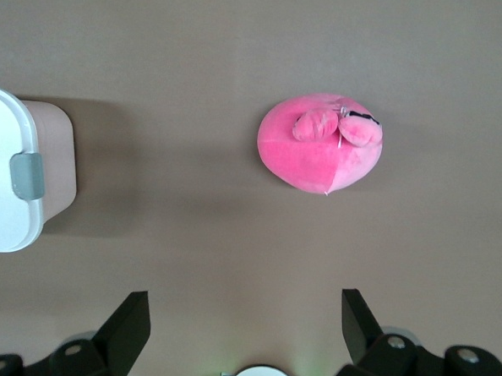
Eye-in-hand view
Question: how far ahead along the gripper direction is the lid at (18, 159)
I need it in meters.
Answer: 0.283m.

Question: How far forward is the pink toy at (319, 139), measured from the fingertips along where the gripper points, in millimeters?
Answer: 253mm.

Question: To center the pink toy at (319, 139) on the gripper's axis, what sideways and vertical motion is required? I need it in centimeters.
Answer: Right: 7.7cm, then up: 7.7cm.

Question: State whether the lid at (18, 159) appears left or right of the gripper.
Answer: Left.

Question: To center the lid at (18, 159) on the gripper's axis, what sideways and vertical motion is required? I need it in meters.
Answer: Left: 0.322m, then up: 0.052m.

